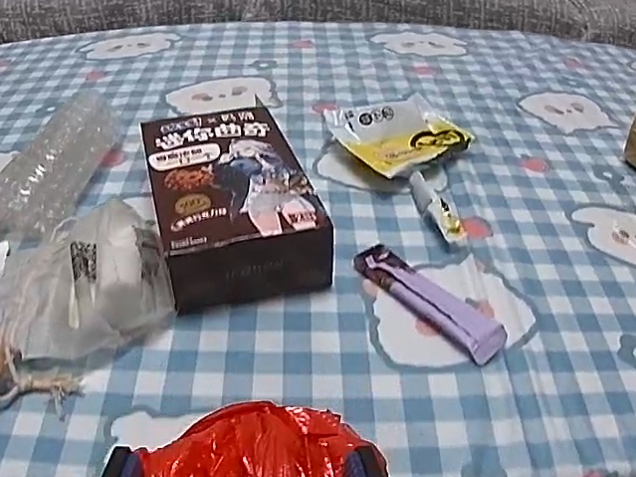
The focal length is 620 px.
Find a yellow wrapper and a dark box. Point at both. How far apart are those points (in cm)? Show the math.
Yellow wrapper: pixel (396, 145), depth ≈ 44.2 cm
Dark box: pixel (238, 204), depth ≈ 33.2 cm
Gap in the image plane ≈ 13.5 cm
Depth gap = 44.2 − 33.2 = 11.0 cm
Distance = √(gap in the image plane² + depth gap²) = √(13.5² + 11.0²) = 17.4 cm
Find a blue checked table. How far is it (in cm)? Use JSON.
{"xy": [580, 383], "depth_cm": 29.2}
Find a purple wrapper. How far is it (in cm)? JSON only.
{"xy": [432, 304], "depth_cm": 32.5}
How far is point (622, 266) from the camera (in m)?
0.356
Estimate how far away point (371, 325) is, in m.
0.330
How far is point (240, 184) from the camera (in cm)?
34.6
